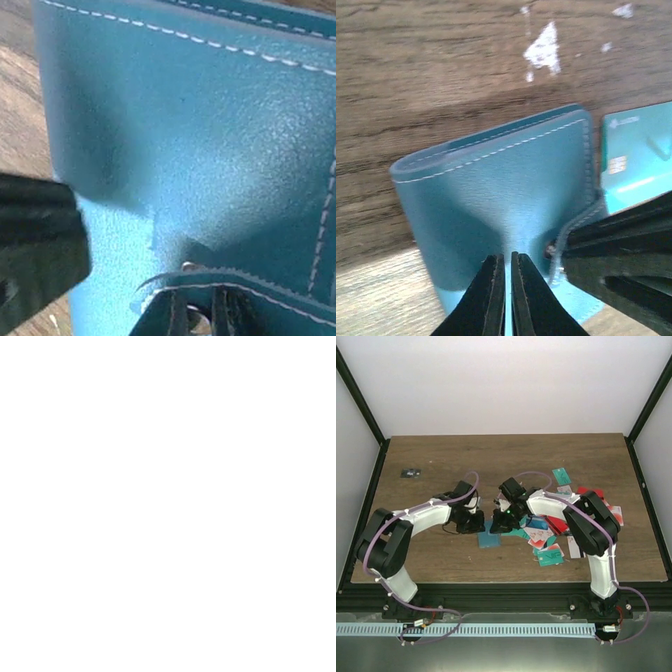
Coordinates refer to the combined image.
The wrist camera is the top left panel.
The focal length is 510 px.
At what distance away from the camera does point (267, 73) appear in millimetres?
74

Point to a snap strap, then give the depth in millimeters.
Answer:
(327, 317), 81 millimeters

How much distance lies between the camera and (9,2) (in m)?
0.136

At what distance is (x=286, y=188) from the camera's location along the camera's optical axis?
7.9 cm

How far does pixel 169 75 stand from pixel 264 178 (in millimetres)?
24

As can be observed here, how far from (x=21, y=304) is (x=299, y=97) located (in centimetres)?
6.1

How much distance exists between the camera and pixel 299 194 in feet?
0.255

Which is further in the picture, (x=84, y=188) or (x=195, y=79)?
(x=84, y=188)

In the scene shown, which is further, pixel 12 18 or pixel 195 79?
pixel 12 18

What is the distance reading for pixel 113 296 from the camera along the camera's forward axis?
12.3cm

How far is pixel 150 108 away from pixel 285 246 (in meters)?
0.033

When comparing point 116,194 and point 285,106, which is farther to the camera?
point 116,194

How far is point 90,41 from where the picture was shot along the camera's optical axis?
9.5 cm

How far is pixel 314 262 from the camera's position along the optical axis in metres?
0.081

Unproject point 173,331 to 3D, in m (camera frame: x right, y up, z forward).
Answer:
(0.001, -0.025, 0.079)

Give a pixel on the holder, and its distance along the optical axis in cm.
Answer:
[209, 137], 8.6 cm

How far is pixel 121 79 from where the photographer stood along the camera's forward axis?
94mm

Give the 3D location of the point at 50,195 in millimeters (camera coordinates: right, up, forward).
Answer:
(-21, -5, 95)
